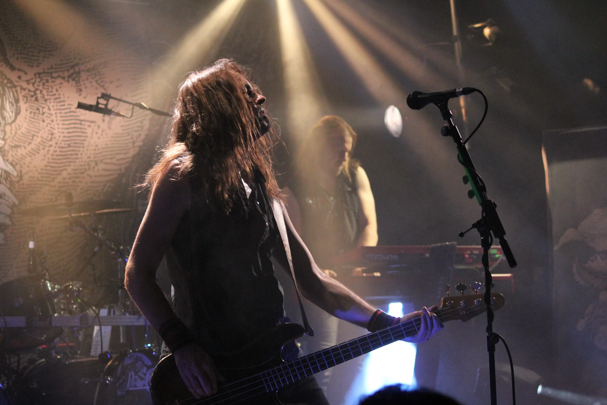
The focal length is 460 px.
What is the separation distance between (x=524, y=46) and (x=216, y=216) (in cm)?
463

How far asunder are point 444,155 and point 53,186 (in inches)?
183

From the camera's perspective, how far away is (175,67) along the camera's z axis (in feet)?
18.2

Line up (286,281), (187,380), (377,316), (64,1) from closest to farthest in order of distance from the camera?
1. (187,380)
2. (377,316)
3. (286,281)
4. (64,1)

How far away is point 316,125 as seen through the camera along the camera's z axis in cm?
517

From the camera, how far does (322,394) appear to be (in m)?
1.86

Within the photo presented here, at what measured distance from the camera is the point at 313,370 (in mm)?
1837

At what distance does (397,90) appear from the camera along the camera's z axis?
236 inches

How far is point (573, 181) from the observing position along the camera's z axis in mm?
4703

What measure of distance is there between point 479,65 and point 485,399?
3615 millimetres

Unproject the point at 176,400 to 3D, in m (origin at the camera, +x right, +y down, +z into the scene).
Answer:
(-0.44, 0.69, 1.61)

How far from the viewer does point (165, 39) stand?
5535 mm

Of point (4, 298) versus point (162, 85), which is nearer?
point (4, 298)

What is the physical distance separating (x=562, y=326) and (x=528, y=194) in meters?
1.50

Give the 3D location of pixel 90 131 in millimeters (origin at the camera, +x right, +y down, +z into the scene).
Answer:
(-2422, -807, 5254)

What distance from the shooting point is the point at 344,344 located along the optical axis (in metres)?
1.92

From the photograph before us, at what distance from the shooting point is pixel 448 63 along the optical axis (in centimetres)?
555

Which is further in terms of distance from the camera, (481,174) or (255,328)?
(481,174)

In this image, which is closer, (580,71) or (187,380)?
(187,380)

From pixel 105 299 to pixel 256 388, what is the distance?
326 centimetres

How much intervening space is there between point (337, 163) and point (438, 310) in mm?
3156

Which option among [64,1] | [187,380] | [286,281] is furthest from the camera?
[64,1]

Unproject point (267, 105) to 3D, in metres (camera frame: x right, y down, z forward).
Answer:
(-0.45, -1.22, 5.79)
